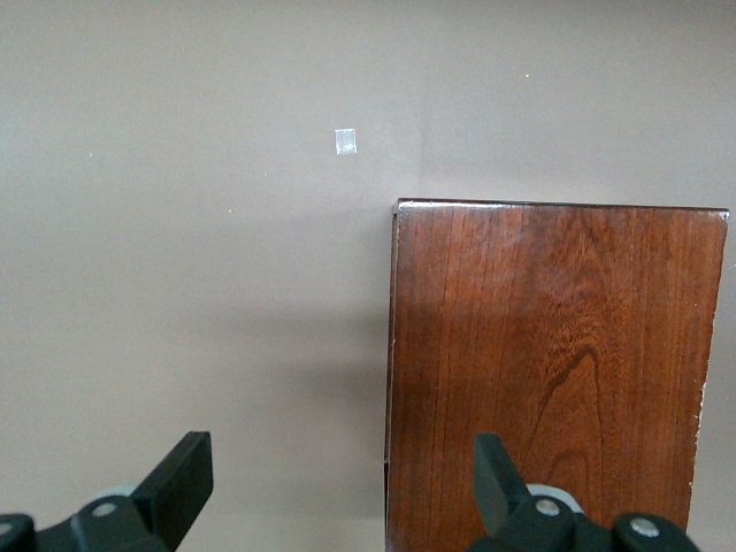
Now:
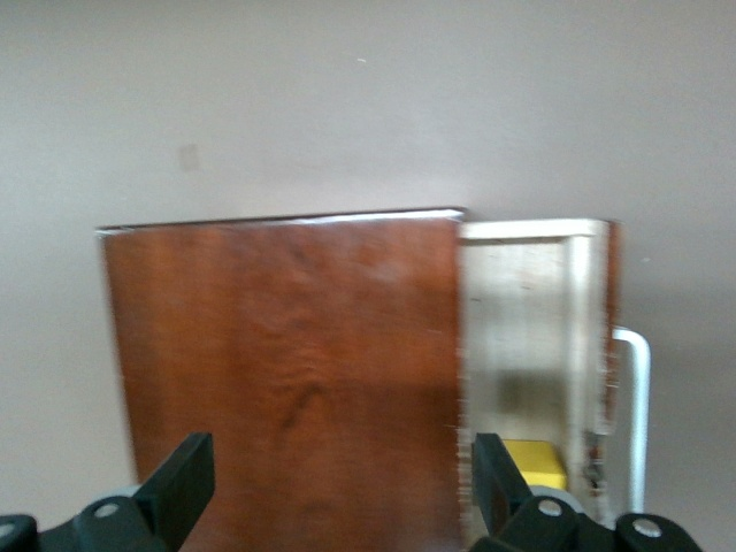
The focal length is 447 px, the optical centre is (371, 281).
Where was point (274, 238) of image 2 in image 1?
[573, 221]
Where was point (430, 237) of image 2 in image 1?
[705, 229]
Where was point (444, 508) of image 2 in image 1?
[680, 450]
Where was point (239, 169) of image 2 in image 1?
[400, 158]
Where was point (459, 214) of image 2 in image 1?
[727, 215]
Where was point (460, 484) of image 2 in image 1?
[698, 429]
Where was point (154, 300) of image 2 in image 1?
[446, 269]
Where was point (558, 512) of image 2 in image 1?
on the gripper
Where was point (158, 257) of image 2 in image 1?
[457, 230]
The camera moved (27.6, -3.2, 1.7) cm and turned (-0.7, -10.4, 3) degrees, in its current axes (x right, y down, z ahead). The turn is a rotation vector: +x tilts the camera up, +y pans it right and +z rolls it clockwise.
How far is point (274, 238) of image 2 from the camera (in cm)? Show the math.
In image 1: (573, 221)
Lens distortion: small
Corrected for the turn = (573, 221) rotated by (0.7, 10.4, -3) degrees = (677, 195)
Shift in x = 677 − 274 = 403 px
Pixels from centre = 677 − 371 = 306 px
Depth = (focal length × move right − pixels from centre × move ahead) / shift = (447 × 27.6 − 306 × 1.7) / 403 = (12337.2 − 520.2) / 403 = 11817 / 403 = 29.3 cm
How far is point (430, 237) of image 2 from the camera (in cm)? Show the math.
In image 1: (705, 229)
Lens distortion: small
Corrected for the turn = (705, 229) rotated by (0.7, 10.4, -3) degrees = (850, 191)
Shift in x = 850 − 430 = 420 px
Pixels from centre = 850 − 371 = 479 px
Depth = (focal length × move right − pixels from centre × move ahead) / shift = (447 × 27.6 − 479 × 1.7) / 420 = (12337.2 − 814.3) / 420 = 11522.9 / 420 = 27.4 cm
